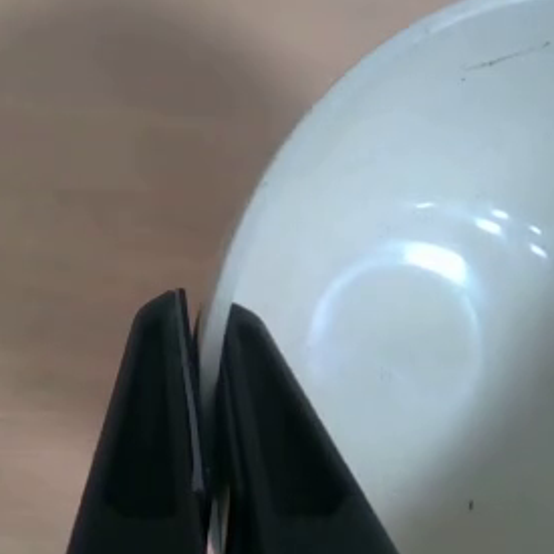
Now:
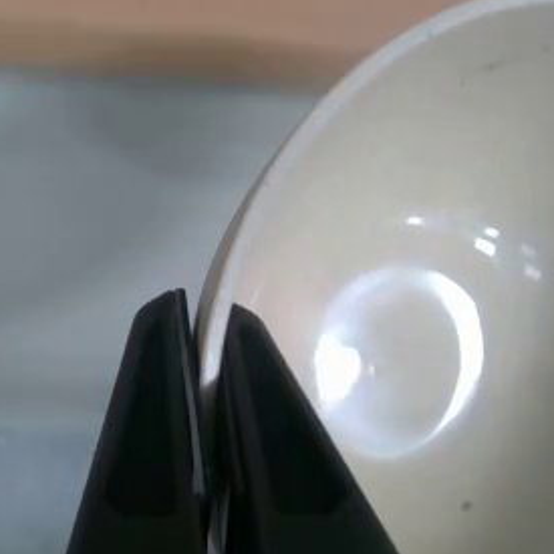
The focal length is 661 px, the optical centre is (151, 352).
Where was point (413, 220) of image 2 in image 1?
moved
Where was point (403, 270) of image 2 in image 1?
moved
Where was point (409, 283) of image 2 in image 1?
moved
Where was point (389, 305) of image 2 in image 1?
moved
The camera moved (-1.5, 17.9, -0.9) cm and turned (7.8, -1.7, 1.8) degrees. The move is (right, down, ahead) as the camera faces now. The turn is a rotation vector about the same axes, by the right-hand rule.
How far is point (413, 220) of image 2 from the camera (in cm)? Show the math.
In image 1: it moved, so can't triangulate
Estimated depth ≈ 17.1 cm
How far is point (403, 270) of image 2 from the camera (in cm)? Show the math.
In image 1: it moved, so can't triangulate
Estimated depth ≈ 17.8 cm
